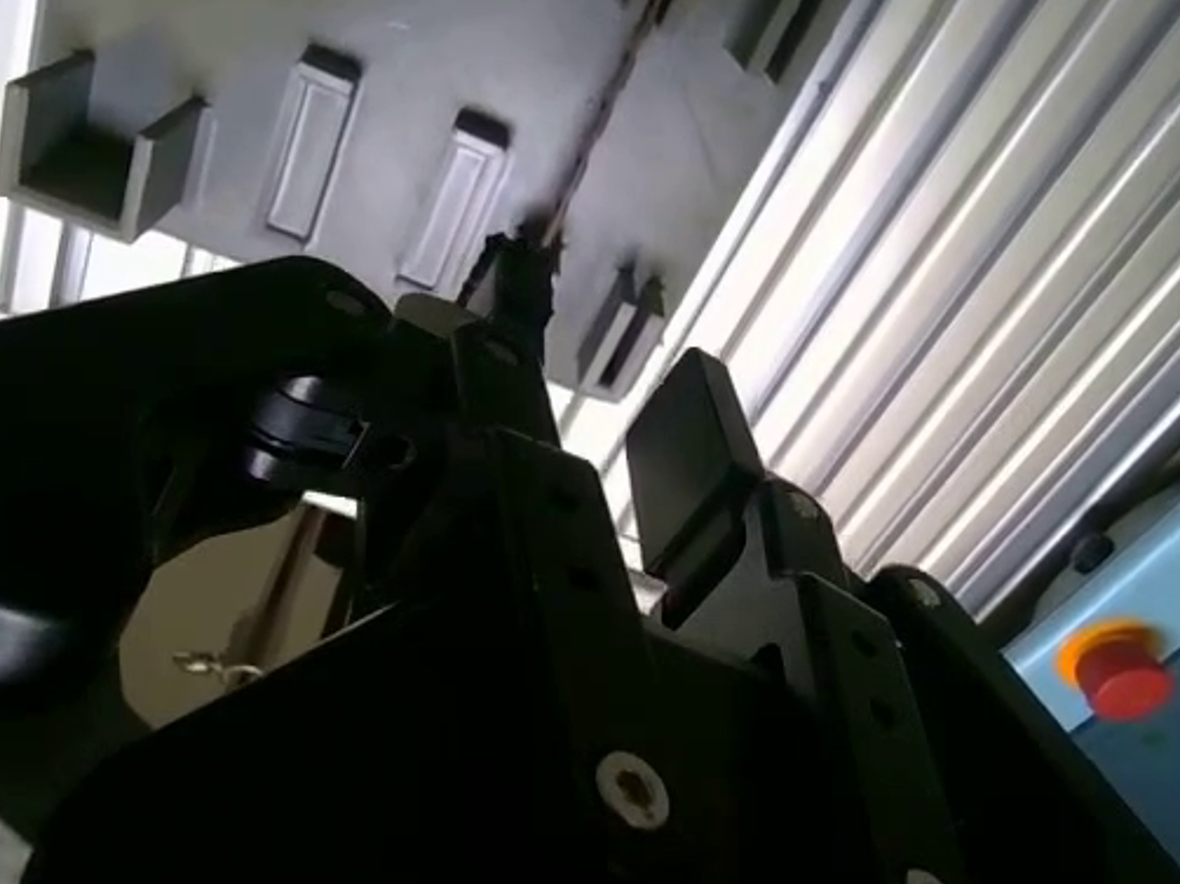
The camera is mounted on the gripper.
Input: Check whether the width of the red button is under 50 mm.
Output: Yep
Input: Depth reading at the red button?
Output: Around 323 mm
